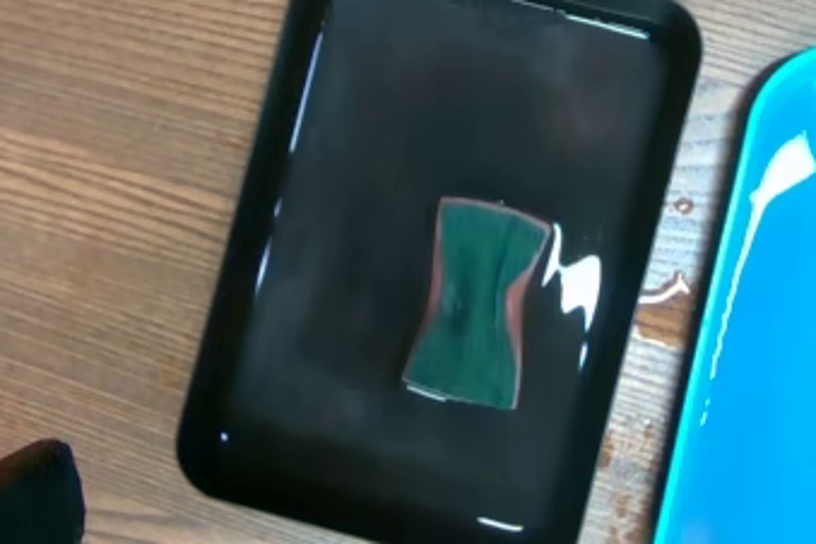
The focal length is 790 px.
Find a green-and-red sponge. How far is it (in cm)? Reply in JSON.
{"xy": [477, 304], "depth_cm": 36.3}
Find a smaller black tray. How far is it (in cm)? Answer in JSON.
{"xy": [350, 256], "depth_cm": 38.9}
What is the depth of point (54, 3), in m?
0.404
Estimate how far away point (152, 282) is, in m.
0.397
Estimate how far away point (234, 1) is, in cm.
40.0
